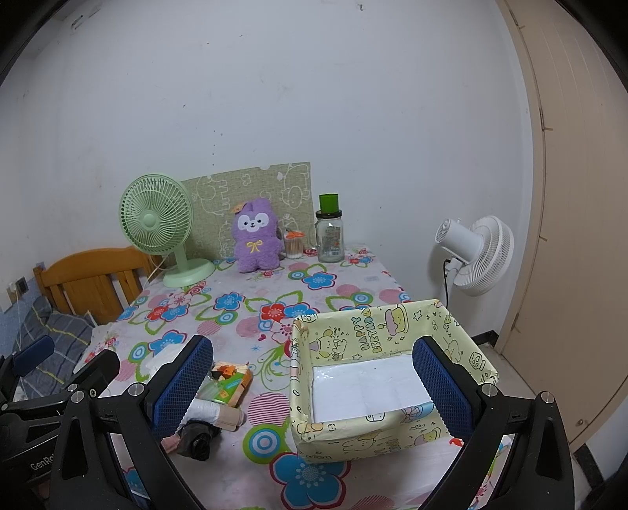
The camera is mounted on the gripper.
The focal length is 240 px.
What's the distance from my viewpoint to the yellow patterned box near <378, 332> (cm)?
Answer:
29.8cm
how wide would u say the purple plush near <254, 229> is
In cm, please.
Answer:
12.3cm
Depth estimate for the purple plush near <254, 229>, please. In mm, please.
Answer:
650mm
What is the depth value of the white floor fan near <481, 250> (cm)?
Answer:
63.8cm
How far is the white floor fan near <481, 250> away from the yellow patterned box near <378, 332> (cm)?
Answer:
58.6cm
